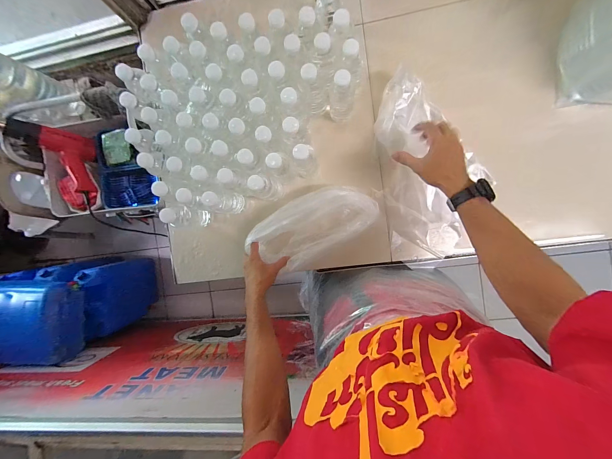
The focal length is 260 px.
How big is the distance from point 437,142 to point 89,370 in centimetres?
143.5

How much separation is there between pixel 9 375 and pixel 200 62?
53.77 inches

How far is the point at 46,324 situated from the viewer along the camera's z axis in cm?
109.2

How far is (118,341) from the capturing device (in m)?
1.242

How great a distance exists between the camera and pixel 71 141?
0.818 metres

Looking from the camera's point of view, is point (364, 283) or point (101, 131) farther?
point (101, 131)

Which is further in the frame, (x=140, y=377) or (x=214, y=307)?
(x=214, y=307)

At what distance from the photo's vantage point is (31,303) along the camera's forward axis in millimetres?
1065

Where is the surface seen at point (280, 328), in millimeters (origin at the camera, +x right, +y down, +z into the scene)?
(-118, 465, 1220)

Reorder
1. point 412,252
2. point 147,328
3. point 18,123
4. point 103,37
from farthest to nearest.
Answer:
1. point 147,328
2. point 103,37
3. point 18,123
4. point 412,252

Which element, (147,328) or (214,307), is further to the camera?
(214,307)

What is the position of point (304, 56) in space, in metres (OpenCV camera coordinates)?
(-0.001, -0.363, 0.542)

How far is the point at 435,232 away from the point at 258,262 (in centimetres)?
43.6

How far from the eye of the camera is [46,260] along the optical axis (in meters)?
1.464

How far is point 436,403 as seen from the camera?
23.5 centimetres

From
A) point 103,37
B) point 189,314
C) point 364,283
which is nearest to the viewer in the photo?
point 364,283

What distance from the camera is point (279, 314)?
1.280 meters

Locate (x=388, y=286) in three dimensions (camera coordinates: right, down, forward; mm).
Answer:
(170, 115, 527)

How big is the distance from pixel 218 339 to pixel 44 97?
1078 mm

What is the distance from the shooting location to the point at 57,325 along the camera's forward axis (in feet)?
3.661

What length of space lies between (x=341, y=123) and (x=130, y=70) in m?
0.491

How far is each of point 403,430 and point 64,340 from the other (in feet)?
4.823

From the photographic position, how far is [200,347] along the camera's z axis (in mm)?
1116
